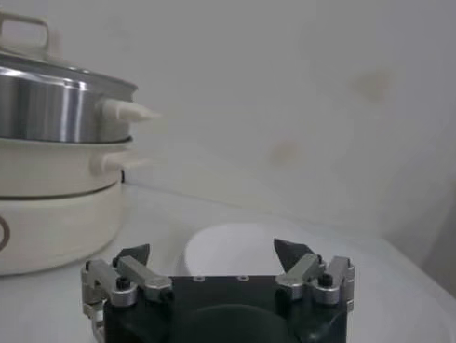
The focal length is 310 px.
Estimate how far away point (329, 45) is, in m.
0.64
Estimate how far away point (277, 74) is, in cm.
66.4
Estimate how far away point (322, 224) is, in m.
0.71
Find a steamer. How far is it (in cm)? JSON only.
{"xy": [2, 102], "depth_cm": 27.3}
